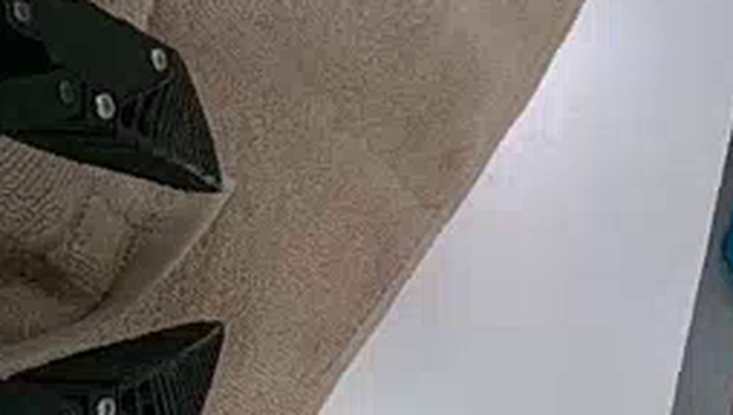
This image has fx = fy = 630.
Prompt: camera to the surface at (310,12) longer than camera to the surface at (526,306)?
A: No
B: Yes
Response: A

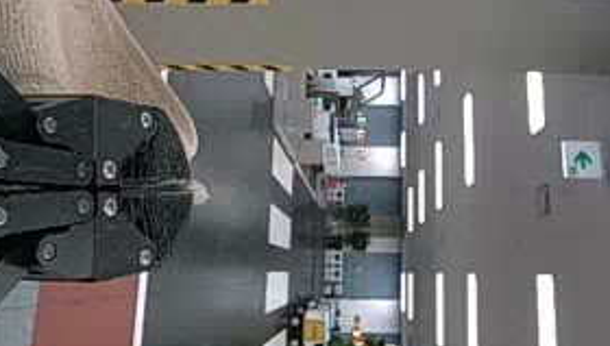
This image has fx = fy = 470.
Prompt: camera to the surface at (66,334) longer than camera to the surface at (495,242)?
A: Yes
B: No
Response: B

